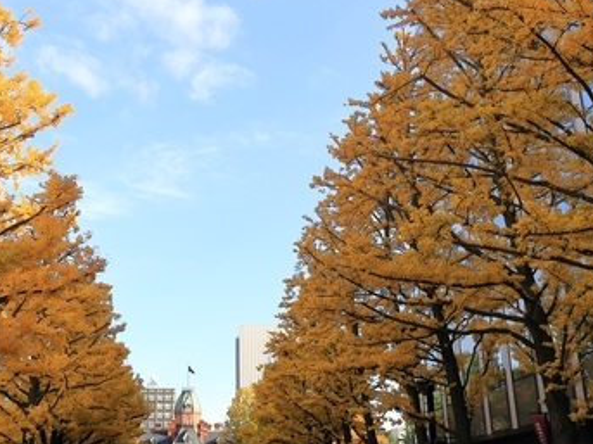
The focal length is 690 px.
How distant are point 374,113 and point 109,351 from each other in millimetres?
14728

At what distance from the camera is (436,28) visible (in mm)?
13081

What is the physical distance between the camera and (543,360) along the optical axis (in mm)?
14474

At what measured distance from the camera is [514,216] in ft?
48.1

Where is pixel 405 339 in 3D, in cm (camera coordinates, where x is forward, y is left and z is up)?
(1545, -236, -261)

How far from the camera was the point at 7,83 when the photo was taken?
40.0 ft

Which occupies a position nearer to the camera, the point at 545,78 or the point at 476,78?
the point at 545,78

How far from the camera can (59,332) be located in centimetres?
1545

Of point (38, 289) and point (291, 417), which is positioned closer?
point (38, 289)

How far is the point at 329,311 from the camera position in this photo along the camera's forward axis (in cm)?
1625

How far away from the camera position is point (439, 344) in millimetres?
18764

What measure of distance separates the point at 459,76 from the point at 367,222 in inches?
278

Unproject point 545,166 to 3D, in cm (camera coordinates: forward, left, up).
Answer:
(1321, -443, 97)

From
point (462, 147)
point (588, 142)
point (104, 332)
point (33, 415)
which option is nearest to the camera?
point (588, 142)

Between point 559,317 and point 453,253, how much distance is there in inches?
137

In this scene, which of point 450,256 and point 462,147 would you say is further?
point 450,256

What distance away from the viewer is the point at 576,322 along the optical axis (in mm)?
16341

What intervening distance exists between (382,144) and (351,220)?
13.6 ft

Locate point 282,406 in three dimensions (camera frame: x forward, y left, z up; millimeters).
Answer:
(31689, 664, -8639)

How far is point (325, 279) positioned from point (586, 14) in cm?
1073

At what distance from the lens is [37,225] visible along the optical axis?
40.8ft

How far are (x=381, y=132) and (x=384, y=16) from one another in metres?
2.56

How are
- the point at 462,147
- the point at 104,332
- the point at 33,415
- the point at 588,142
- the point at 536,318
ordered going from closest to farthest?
the point at 588,142, the point at 462,147, the point at 536,318, the point at 33,415, the point at 104,332
